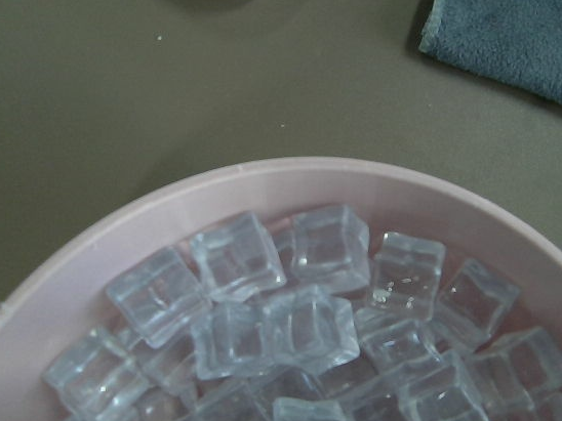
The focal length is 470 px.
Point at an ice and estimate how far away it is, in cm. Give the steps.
Position in the image: (158, 295)
Endpoints: (127, 319), (191, 271)
Span in the image = sqrt((191 - 127)^2 + (319 - 271)^2) = 80 px
True span ≈ 2.5 cm
Distance = focal length * true span / span in the image = 470 * 2.5 / 80 = 14.7 cm
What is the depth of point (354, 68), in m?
0.243
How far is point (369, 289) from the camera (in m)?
0.160
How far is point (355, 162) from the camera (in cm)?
13.1
